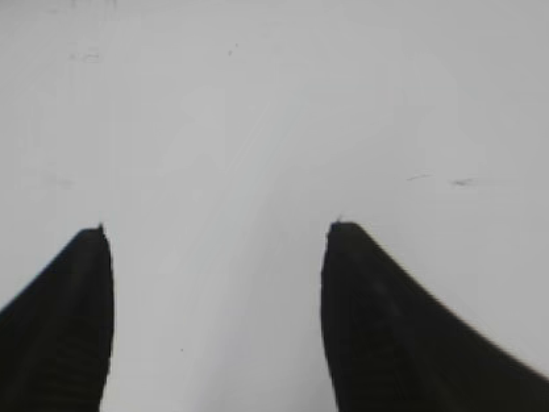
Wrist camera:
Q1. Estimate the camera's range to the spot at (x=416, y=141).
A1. 0.400 meters

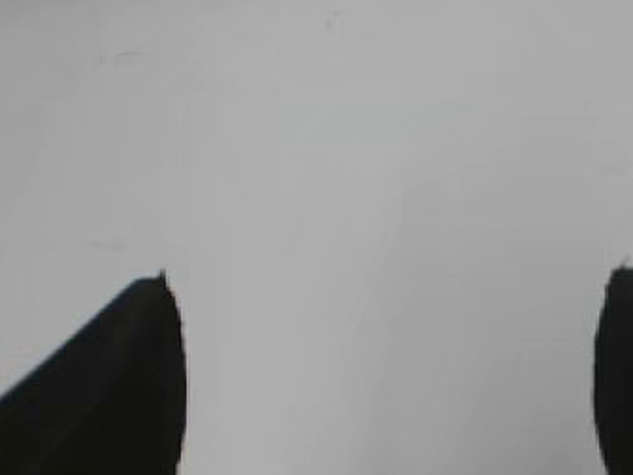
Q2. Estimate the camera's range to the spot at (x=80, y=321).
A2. 0.361 meters

